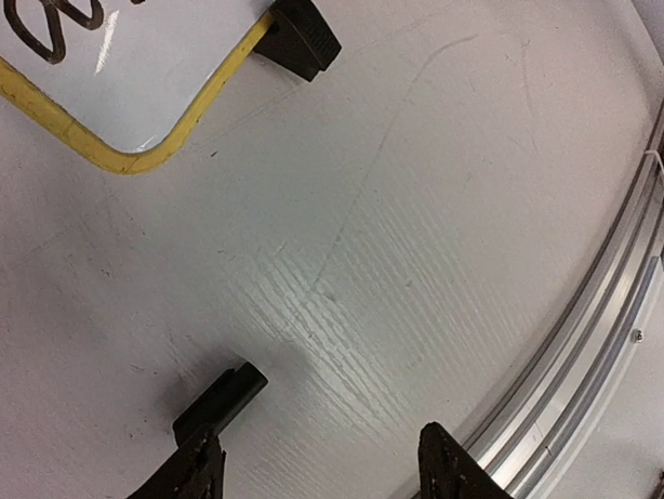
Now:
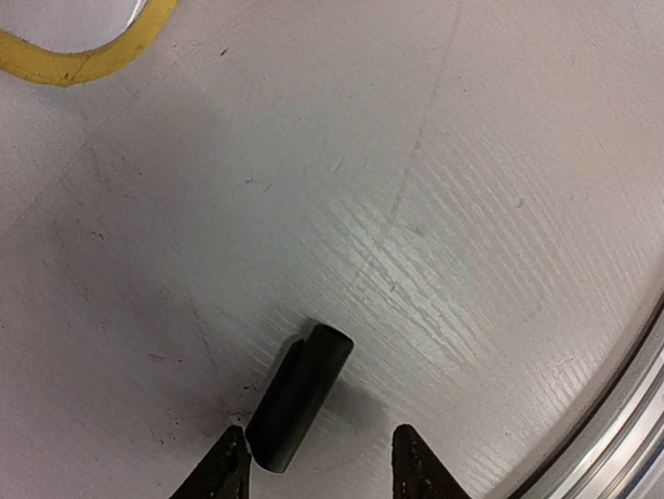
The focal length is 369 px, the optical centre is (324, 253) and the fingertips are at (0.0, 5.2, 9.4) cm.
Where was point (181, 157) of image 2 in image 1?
[174, 226]
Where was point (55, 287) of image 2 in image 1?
[63, 306]
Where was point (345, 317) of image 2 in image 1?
[275, 352]
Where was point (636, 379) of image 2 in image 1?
[506, 420]
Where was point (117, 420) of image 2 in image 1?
[97, 416]
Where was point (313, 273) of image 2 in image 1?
[256, 319]
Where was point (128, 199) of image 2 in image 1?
[132, 250]
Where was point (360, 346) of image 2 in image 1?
[283, 375]
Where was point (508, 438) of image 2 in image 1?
[394, 458]
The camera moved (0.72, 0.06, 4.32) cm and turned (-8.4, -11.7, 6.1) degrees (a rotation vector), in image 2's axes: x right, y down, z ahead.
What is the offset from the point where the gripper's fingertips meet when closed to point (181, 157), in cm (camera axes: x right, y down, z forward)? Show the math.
Match in image 1: (174, 226)
Lens distortion: significant, but it mostly cancels in the depth
With the camera's turn undone = (174, 226) rotated by (8.4, 11.7, -6.1) degrees = (250, 186)
Shift in x = 250 - 181 = 69 px
Pixels from centre = 250 - 324 = -74 px
Depth = (focal length × move right - pixels from centre × move ahead) / shift = (369 × 0.72 - (-74) × 4.32) / 69 = (265.68 - (-319.68)) / 69 = 585.36 / 69 = 8.5 cm
Right of the camera ≈ -3.6 cm
Down from the camera ≈ -2.4 cm
From the fingertips = (right, down, depth) - fingertips = (-3.6, -2.4, 8.5) - (0.0, 5.2, 9.4) = (-3.6, -7.6, -0.9) cm
Would closing now pinch that exact spot? no
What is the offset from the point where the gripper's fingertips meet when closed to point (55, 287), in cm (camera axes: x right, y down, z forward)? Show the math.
Match in image 1: (63, 306)
Lens distortion: significant, but it mostly cancels in the depth
With the camera's turn undone = (63, 306) rotated by (8.4, 11.7, -6.1) degrees = (169, 269)
Shift in x = 169 - 55 = 114 px
Pixels from centre = 169 - 324 = -155 px
Depth = (focal length × move right - pixels from centre × move ahead) / shift = (369 × 0.72 - (-155) × 4.32) / 114 = (265.68 - (-669.6)) / 114 = 935.28 / 114 = 8.2 cm
Right of the camera ≈ -7.4 cm
Down from the camera ≈ 0.9 cm
From the fingertips = (right, down, depth) - fingertips = (-7.4, 0.9, 8.2) - (0.0, 5.2, 9.4) = (-7.4, -4.3, -1.2) cm
Would closing now pinch that exact spot? no
